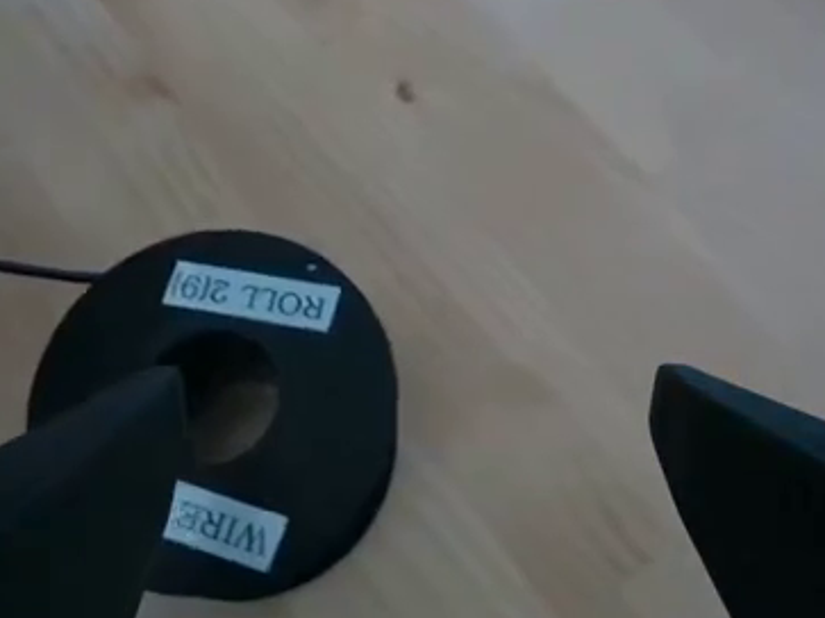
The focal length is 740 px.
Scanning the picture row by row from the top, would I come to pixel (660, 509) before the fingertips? Nope.
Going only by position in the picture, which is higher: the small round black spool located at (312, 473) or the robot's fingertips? The robot's fingertips.
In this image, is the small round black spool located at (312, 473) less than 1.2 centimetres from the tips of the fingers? Nope.
